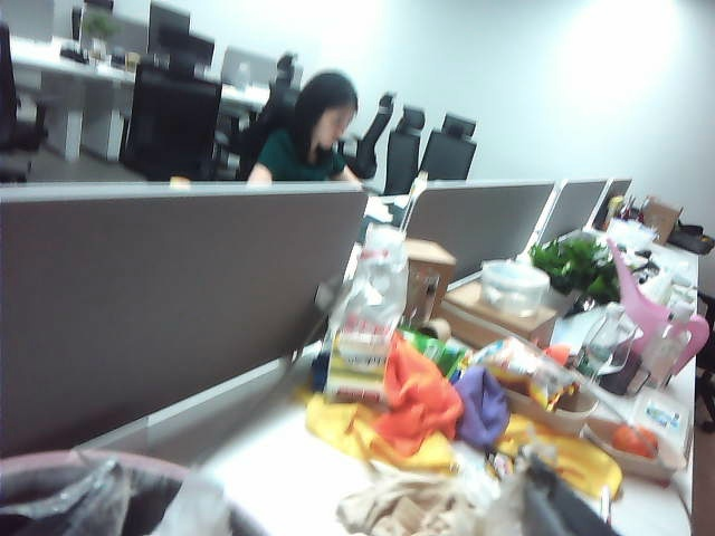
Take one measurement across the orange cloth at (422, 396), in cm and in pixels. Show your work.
Actual size: about 15.4 cm
Edge pixels: (411, 454), (430, 361)
Apparent size = sqrt((430 - 411)^2 + (454 - 361)^2) = 95 px
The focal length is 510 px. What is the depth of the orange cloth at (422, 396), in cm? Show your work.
Depth = focal length * actual size / apparent size = 510 * 15.4 / 95 = 82.7 cm
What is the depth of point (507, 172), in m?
4.374
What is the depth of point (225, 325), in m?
0.739
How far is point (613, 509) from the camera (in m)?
0.818
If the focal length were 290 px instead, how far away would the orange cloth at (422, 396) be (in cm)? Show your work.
Depth = focal length * actual size / apparent size = 290 * 15.4 / 95 = 47.0 cm
